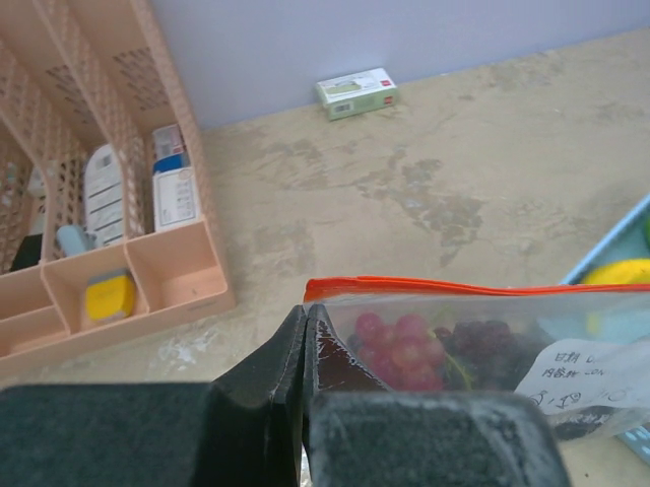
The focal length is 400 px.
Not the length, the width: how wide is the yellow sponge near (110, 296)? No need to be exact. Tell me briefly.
Something like 5 cm.
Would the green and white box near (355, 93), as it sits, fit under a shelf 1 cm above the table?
No
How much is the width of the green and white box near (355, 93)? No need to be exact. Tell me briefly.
The green and white box near (355, 93): about 6 cm.
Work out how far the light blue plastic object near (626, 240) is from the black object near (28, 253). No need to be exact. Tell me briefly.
roughly 68 cm
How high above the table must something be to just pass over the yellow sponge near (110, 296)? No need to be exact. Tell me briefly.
Its top is 5 cm up.
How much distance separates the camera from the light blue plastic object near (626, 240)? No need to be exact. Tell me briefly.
It's about 46 cm away.
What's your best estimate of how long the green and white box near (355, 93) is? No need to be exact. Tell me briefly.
Roughly 11 cm.
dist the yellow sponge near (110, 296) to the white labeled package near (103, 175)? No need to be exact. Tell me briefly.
That's roughly 18 cm.
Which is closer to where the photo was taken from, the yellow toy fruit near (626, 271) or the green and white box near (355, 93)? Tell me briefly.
It looks like the yellow toy fruit is nearer.
